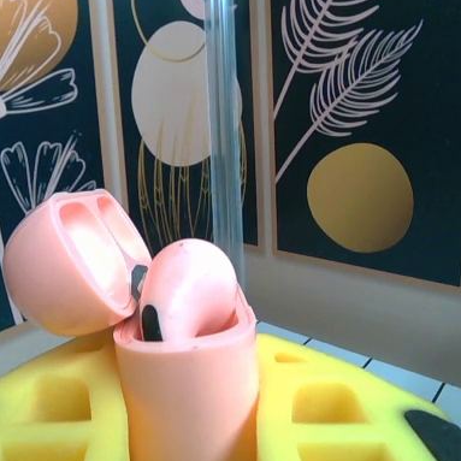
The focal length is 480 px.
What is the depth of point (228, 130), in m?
0.896
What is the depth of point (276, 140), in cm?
85.0
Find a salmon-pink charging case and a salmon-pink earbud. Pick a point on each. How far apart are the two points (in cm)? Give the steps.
Salmon-pink charging case: at (72, 254), depth ~ 7.1 cm
Salmon-pink earbud: at (189, 290), depth ~ 7.1 cm
Gap in the image plane ~ 1.8 cm
Depth gap = 7.1 - 7.1 = 0.0 cm
Distance = sqrt(gap in the image plane**2 + depth gap**2) = sqrt(1.8**2 + 0.0**2) = 1.8 cm
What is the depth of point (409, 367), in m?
0.749
